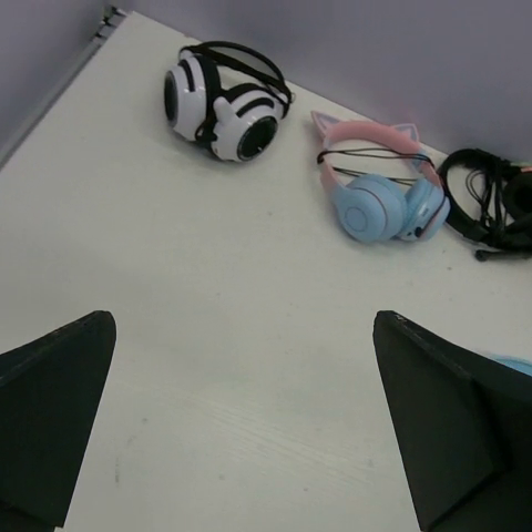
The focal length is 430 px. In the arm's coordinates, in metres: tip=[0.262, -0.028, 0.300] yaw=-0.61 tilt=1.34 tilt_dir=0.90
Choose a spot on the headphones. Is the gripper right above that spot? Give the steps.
Headphones: pixel (233, 122)
Where the gripper would land: (182, 424)
Offset right in the picture ≈ 0.029 m
Offset up in the picture ≈ 0.318 m
Picture right, in the arm's axes = (cos(yaw), sin(yaw)) = (cos(-0.61), sin(-0.61)) = (0.820, -0.573)
Picture up, in the arm's axes = (-sin(yaw), cos(yaw)) = (0.573, 0.820)
Move = offset right × picture right + offset up × picture up = 0.029 × (0.820, -0.573) + 0.318 × (0.573, 0.820) = (0.206, 0.244) m
Target = tip + move = (0.262, -0.028) + (0.206, 0.244) = (0.468, 0.216) m
Distance to move = √(0.206² + 0.244²) = 0.319 m
Lined up (within 0.02 m)? 0.319 ≥ 0.02, so no
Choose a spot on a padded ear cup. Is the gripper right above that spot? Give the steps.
Padded ear cup: pixel (371, 205)
Where the gripper would land: (182, 424)
Offset right in the picture ≈ 0.198 m
Offset up in the picture ≈ 0.241 m
Picture right, in the arm's axes = (cos(yaw), sin(yaw)) = (cos(-0.61), sin(-0.61)) = (0.820, -0.573)
Picture up, in the arm's axes = (-sin(yaw), cos(yaw)) = (0.573, 0.820)
Move = offset right × picture right + offset up × picture up = 0.198 × (0.820, -0.573) + 0.241 × (0.573, 0.820) = (0.300, 0.084) m
Target = tip + move = (0.262, -0.028) + (0.300, 0.084) = (0.562, 0.056) m
Distance to move = √(0.300² + 0.084²) = 0.312 m
Lined up (within 0.02 m)? 0.312 ≥ 0.02, so no
